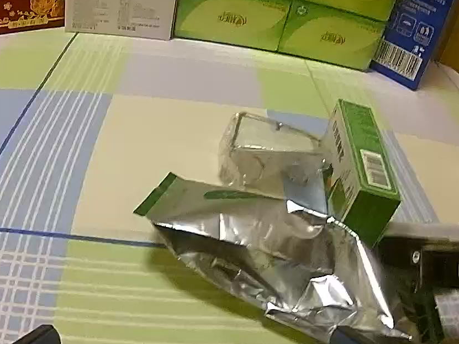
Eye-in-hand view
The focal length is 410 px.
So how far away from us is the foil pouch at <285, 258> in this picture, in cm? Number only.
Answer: 21.0
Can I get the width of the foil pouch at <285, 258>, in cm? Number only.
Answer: 6.1
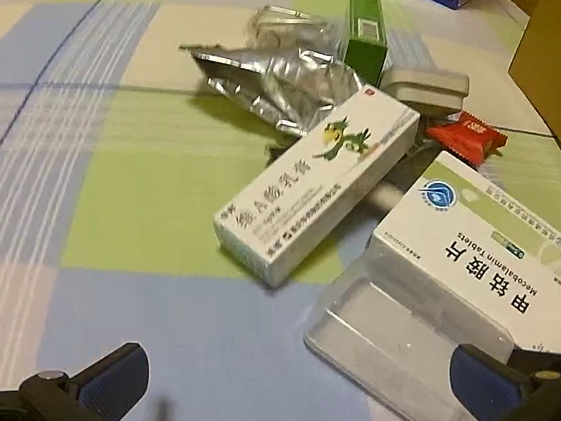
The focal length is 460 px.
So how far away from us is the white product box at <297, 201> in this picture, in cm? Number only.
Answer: 21.9
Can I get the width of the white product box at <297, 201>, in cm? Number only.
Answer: 4.4
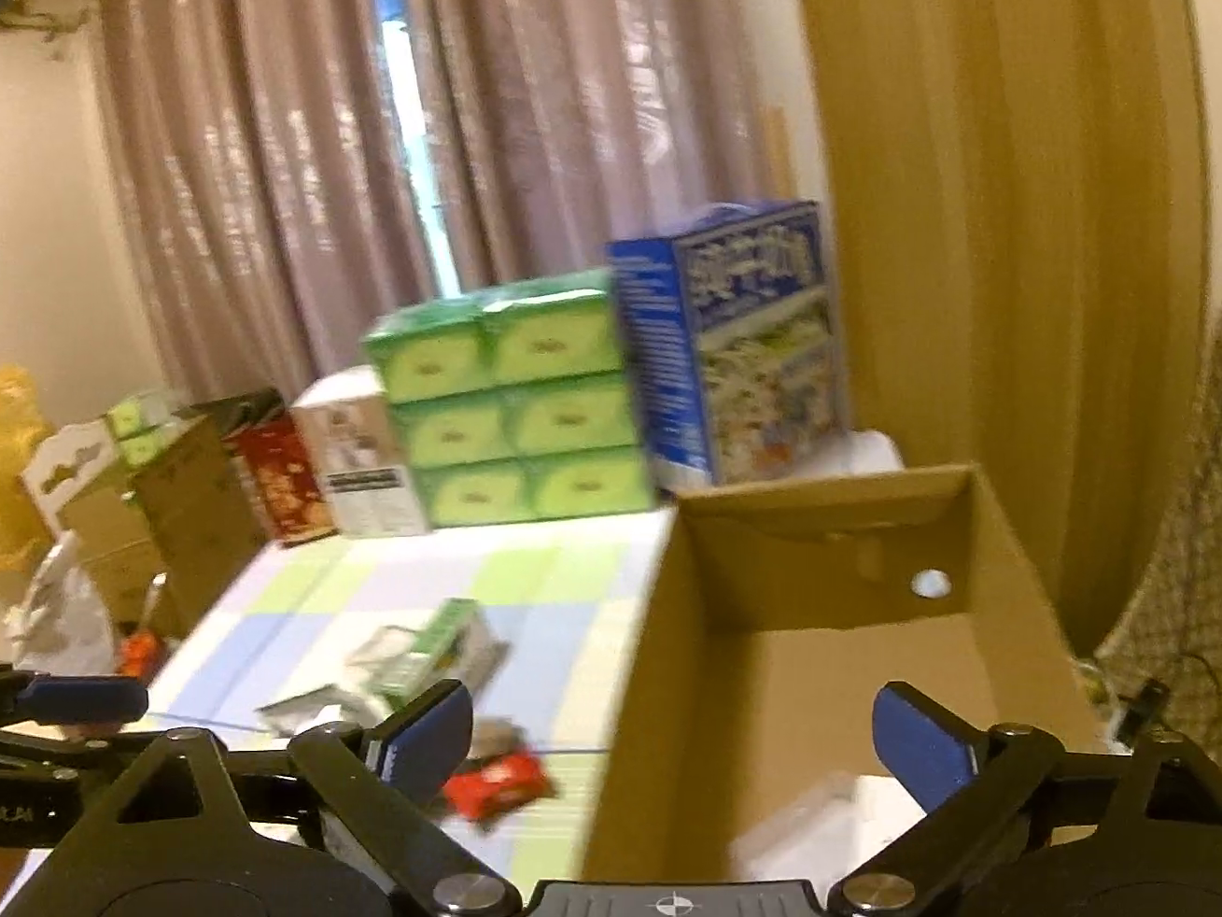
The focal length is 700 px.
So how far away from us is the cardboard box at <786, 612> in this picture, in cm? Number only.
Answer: 51.8
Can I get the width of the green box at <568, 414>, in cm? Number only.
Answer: 7.2
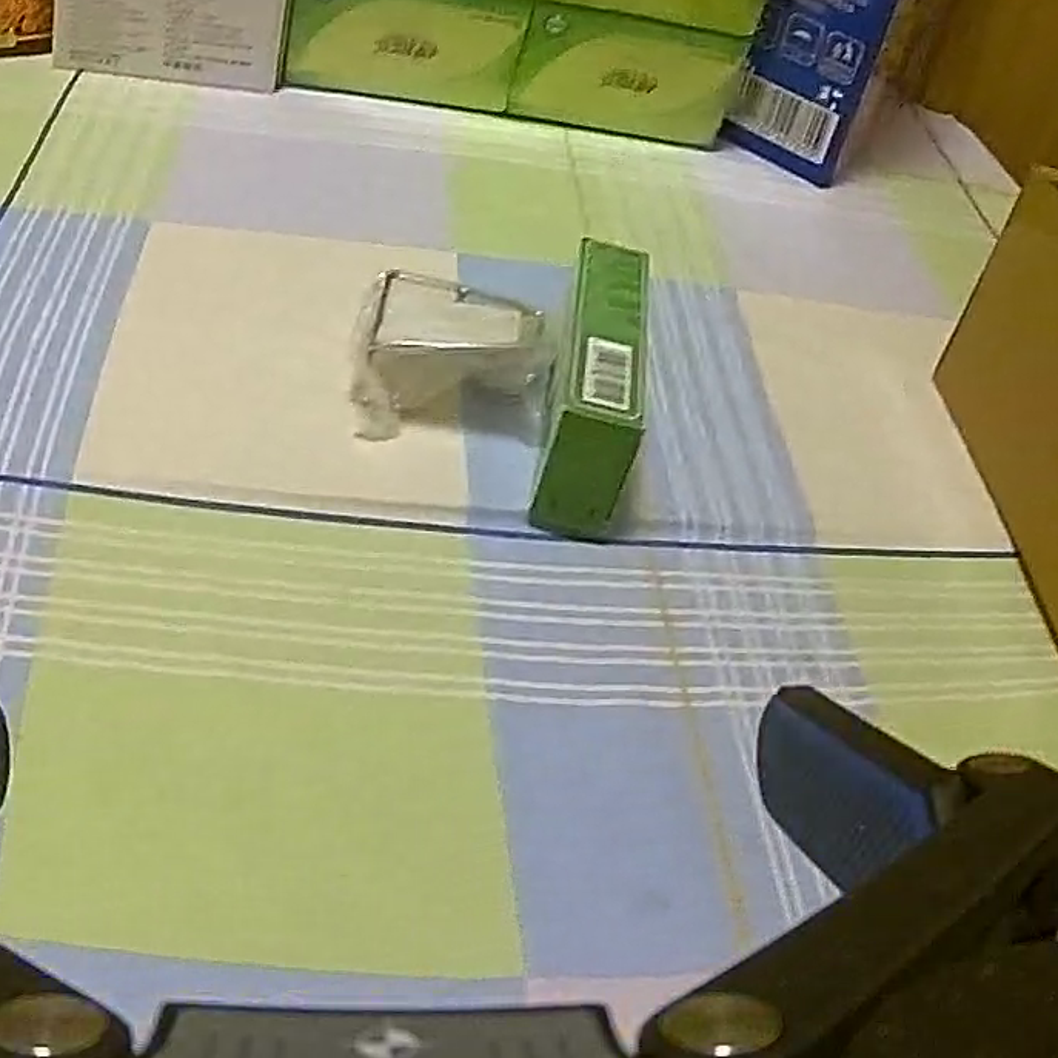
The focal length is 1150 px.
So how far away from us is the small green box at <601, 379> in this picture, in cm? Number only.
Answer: 39.9
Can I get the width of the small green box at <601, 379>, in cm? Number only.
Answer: 3.3
